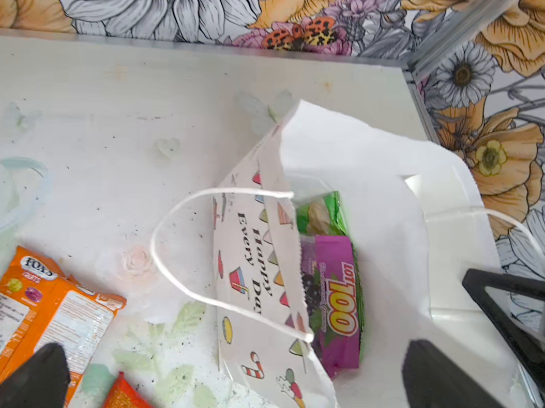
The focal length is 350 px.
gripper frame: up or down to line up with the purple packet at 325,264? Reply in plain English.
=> To aim directly at the purple packet at 325,264, the end effector must shift, in its own frame, down.
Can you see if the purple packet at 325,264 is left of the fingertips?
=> No.
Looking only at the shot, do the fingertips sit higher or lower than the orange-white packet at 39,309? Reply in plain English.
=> In the shot, the fingertips appear lower than the orange-white packet at 39,309.
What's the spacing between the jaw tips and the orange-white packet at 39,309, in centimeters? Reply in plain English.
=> The gap from the gripper tips to the orange-white packet at 39,309 is around 34.7 cm.
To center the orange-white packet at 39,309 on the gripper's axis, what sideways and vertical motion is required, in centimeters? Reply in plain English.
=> The sideways and vertical offset from the gripper's axis to the orange-white packet at 39,309 is 20.3 cm to the left and 19.8 cm down.
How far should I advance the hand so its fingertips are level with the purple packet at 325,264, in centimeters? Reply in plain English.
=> To be level with the purple packet at 325,264, the gripper must still advance 22.4 cm.
